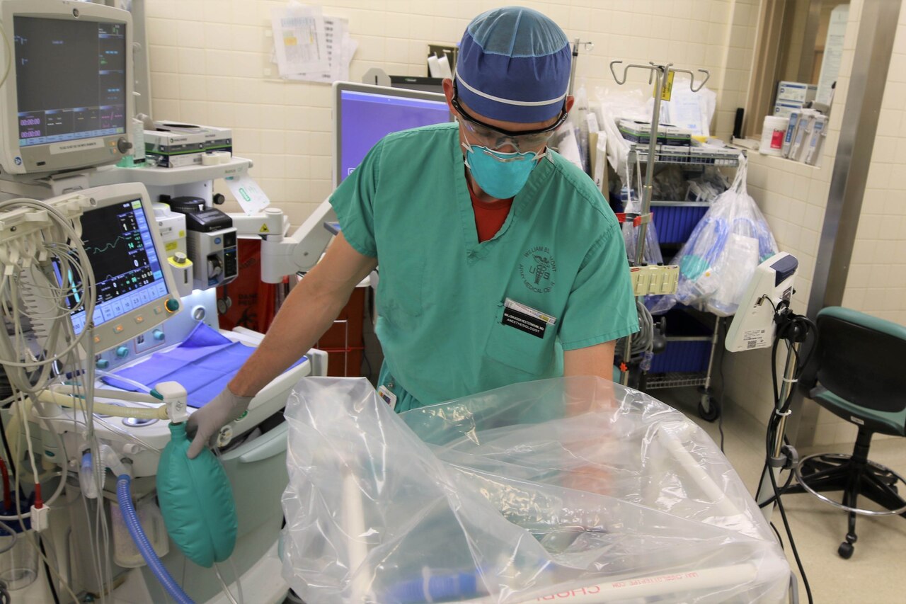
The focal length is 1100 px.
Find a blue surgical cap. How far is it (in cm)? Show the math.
Position in the image: (514, 65)
Endpoints: (478, 15), (550, 118)
Apparent size = √((550 − 478)² + (118 − 15)²) = 126 px
Physical size ≈ 19.5 cm
Distance from the camera = focal length × physical size / apparent size = 1100 × 19.5 / 126 = 170.2 cm
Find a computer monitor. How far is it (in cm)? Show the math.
Position in the image: (123, 267)
Endpoints: (122, 185), (125, 341)
Apparent size = √((125 − 122)² + (341 − 185)²) = 156 px
Physical size ≈ 32.0 cm
Distance from the camera = focal length × physical size / apparent size = 1100 × 32.0 / 156 = 225.6 cm
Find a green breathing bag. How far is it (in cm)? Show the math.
Position in the image: (197, 501)
Endpoints: (171, 423), (215, 561)
Apparent size = √((215 − 171)² + (561 − 423)²) = 145 px
Physical size ≈ 25.6 cm
Distance from the camera = focal length × physical size / apparent size = 1100 × 25.6 / 145 = 194.2 cm
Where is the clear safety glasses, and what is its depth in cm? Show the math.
Position in the image: (505, 135)
Endpoints: (462, 122), (549, 139)
Apparent size = √((549 − 462)² + (139 − 122)²) = 89 px
Physical size ≈ 14.1 cm
Distance from the camera = focal length × physical size / apparent size = 1100 × 14.1 / 89 = 174.3 cm
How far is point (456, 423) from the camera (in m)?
1.627
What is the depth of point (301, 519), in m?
1.414
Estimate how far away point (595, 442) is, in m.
1.566
